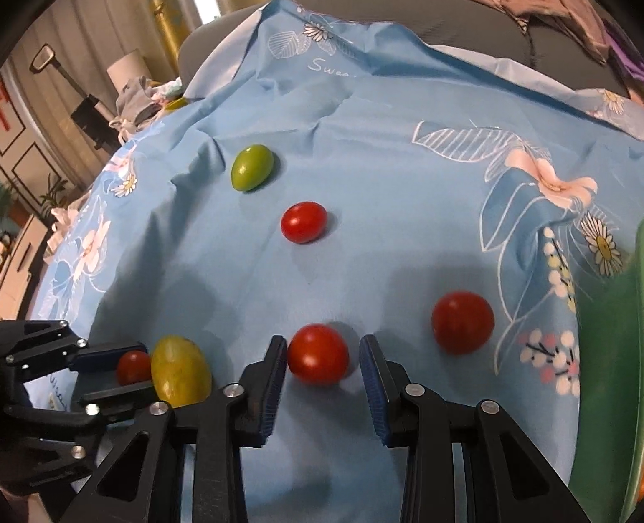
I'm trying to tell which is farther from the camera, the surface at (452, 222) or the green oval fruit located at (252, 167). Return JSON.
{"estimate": "green oval fruit located at (252, 167)"}
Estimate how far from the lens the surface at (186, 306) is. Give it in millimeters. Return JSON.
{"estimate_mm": 156}
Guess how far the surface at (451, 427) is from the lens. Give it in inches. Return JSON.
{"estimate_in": 2.3}
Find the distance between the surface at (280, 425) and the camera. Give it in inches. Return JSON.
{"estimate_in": 4.2}
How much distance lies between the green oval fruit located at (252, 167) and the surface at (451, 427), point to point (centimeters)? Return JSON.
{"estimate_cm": 20.8}
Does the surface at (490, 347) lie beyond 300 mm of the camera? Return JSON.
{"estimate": false}
